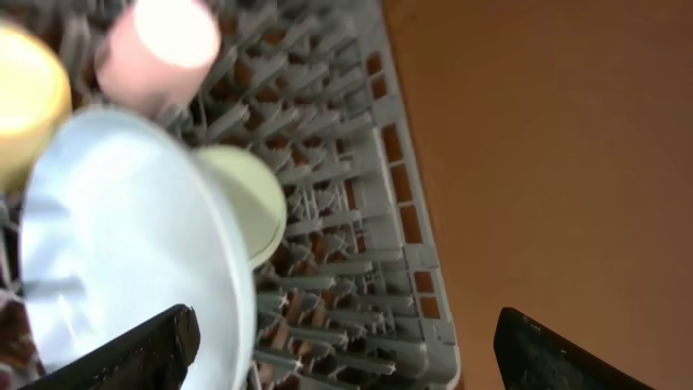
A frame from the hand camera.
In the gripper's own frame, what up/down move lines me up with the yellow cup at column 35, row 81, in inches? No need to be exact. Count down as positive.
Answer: -2
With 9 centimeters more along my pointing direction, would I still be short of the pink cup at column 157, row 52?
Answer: Yep
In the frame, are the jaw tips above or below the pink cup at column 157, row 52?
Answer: Below
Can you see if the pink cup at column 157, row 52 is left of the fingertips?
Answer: Yep
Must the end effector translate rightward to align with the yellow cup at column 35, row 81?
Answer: Nope
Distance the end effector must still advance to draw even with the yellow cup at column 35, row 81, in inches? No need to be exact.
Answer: 4
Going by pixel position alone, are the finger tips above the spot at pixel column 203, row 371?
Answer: Yep
